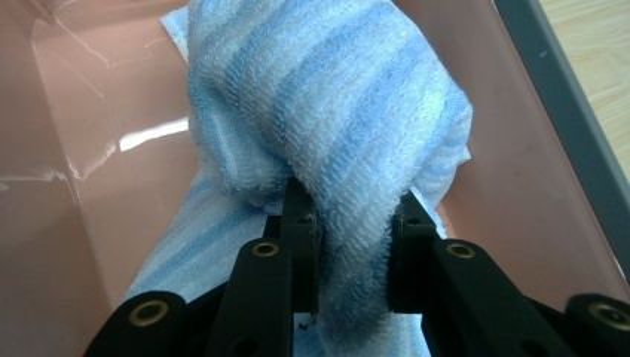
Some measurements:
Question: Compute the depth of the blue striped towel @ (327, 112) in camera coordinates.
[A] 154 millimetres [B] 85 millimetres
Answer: B

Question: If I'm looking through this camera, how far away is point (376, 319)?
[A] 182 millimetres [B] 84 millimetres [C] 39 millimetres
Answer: B

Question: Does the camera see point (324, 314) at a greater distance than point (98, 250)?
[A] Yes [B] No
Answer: B

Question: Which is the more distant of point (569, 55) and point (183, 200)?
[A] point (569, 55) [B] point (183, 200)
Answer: A

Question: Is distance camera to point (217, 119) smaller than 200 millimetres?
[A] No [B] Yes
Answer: B

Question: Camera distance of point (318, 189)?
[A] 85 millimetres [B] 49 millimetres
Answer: A

